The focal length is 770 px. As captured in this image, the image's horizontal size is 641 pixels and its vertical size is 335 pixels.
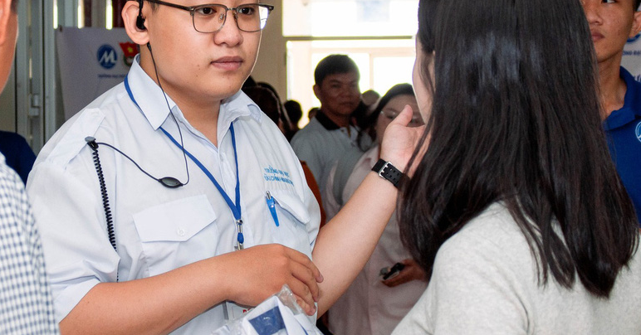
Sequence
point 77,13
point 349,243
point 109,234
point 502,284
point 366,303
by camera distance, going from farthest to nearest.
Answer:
1. point 77,13
2. point 366,303
3. point 349,243
4. point 109,234
5. point 502,284

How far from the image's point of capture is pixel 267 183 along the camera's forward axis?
1.64 m

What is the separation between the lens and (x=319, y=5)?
44.6ft

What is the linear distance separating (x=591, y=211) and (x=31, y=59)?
188 inches

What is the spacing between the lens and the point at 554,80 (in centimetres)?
107

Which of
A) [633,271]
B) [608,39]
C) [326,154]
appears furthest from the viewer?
[326,154]

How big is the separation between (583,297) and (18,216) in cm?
72

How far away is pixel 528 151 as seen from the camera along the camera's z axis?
106 cm

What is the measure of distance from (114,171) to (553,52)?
802 mm

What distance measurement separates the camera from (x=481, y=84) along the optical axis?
41.9 inches

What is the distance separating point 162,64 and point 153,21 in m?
0.09

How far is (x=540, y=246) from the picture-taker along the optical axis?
101cm

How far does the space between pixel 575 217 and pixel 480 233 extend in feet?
0.45

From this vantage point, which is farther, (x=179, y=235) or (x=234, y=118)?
(x=234, y=118)

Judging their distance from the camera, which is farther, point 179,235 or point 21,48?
point 21,48

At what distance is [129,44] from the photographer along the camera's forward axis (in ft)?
16.0

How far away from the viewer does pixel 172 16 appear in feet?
5.01

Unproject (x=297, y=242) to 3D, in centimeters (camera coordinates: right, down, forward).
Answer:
(-5, 16, 165)

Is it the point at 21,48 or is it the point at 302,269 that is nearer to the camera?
the point at 302,269

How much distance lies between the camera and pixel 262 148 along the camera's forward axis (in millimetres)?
1731

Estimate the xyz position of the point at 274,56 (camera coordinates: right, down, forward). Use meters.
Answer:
(-0.77, -1.85, 12.80)

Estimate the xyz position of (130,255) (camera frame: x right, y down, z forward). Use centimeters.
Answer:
(-35, 16, 141)

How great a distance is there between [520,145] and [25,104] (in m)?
4.55
